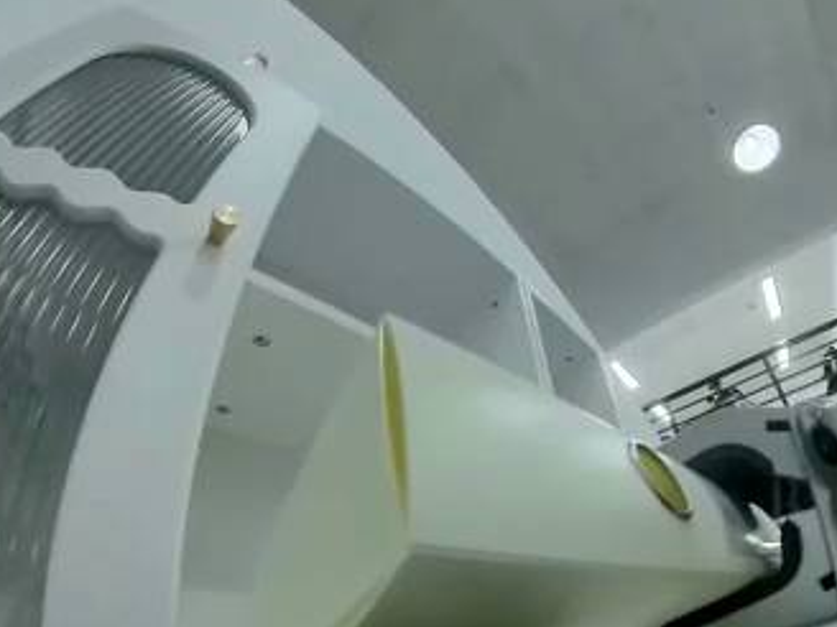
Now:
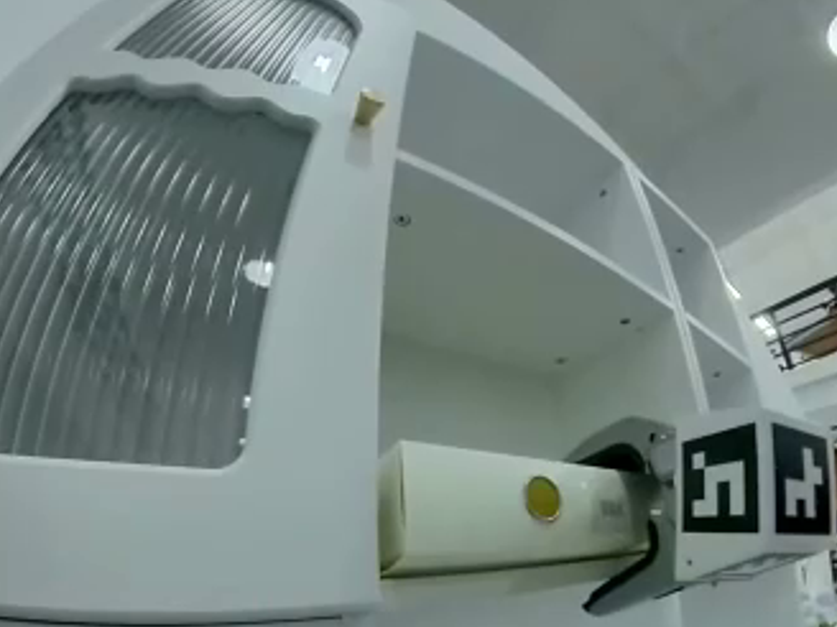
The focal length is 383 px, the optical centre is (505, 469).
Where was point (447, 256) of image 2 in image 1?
[311, 372]
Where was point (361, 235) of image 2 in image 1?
[184, 377]
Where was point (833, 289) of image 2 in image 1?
[717, 383]
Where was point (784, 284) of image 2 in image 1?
[676, 377]
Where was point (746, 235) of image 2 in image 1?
[642, 333]
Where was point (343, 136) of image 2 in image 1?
[187, 260]
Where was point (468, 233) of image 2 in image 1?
[330, 352]
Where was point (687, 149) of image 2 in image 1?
[595, 252]
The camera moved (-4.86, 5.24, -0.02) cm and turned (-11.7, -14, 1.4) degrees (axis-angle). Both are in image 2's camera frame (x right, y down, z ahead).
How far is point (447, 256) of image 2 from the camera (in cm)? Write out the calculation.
In image 1: (311, 372)
Lens distortion: too large to triangulate
Estimated depth ~ 35.9 cm
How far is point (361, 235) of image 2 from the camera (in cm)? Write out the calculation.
In image 1: (184, 377)
Lens distortion: too large to triangulate
Estimated depth ~ 19.8 cm
